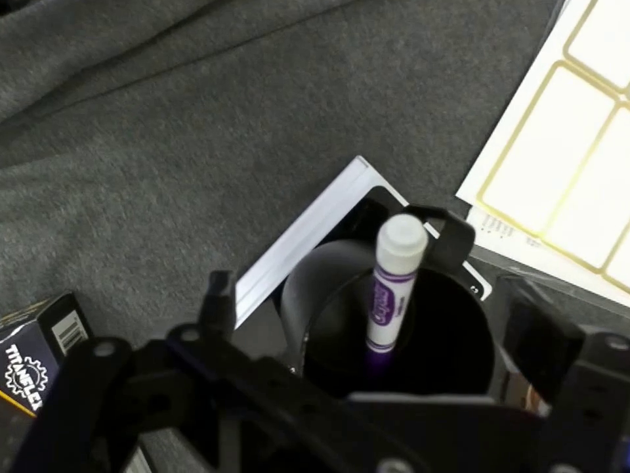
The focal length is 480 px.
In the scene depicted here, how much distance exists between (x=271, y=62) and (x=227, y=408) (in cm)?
25.4

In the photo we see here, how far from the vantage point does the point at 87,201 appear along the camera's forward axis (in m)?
0.294

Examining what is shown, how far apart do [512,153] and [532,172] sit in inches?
0.77

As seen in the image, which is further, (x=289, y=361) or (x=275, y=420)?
(x=289, y=361)

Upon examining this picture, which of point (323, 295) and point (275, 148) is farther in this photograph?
point (275, 148)

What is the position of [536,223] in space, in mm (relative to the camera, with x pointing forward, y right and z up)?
(340, 149, 9)

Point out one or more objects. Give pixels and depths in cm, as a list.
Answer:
- marker [392,295]: 18.6 cm

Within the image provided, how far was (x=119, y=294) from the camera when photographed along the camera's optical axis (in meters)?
0.304

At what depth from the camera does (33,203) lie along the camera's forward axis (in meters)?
0.288

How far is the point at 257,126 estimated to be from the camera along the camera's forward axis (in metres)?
0.306

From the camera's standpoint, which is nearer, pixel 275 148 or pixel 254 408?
pixel 254 408

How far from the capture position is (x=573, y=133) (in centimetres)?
33.7

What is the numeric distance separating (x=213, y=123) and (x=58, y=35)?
0.097m

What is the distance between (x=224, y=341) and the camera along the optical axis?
0.367 ft

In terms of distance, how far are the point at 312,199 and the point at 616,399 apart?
0.780 feet

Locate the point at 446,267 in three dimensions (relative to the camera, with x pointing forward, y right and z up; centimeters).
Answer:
(20.8, 5.5, -1.3)

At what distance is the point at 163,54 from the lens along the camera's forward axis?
0.940 ft

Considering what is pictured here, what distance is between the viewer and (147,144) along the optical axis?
296mm
